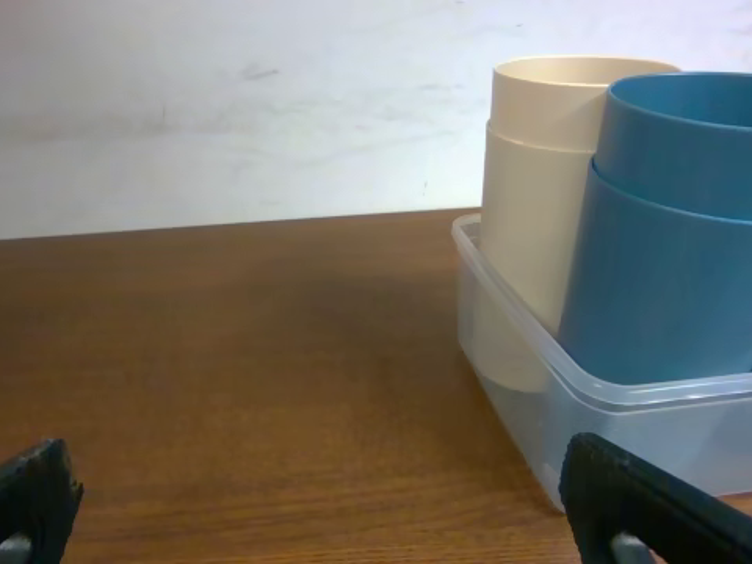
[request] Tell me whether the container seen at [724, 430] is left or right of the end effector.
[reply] Right
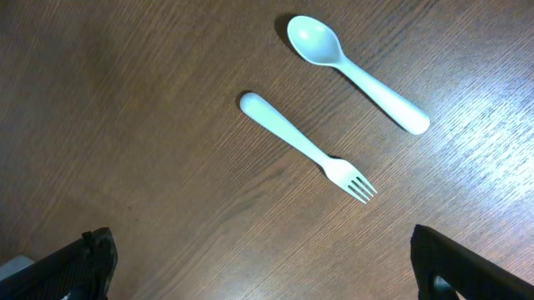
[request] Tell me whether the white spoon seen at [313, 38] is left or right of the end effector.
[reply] Right
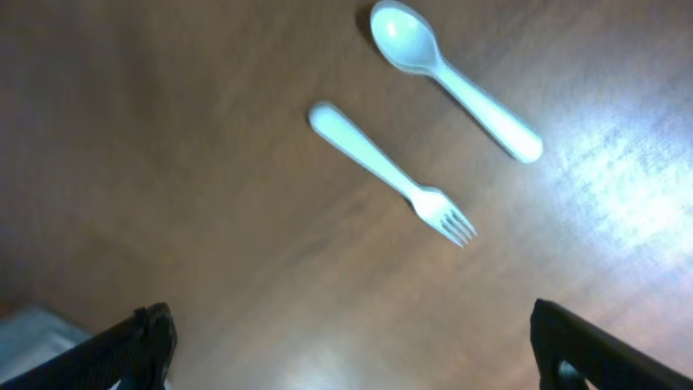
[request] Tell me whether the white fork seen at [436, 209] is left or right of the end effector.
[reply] Right
